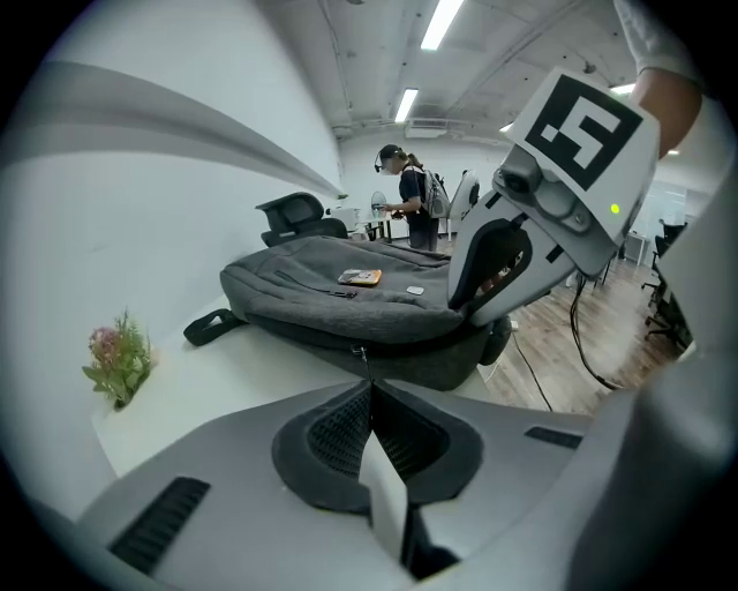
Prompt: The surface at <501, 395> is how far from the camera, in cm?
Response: 73.8 centimetres

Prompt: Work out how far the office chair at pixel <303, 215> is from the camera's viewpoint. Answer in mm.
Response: 725 millimetres

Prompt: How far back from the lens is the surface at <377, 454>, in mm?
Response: 98 millimetres

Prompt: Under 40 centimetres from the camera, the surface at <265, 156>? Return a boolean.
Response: false

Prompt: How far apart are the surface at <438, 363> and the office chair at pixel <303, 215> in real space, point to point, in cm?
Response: 81.1 centimetres

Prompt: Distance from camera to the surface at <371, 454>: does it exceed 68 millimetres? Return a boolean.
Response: true

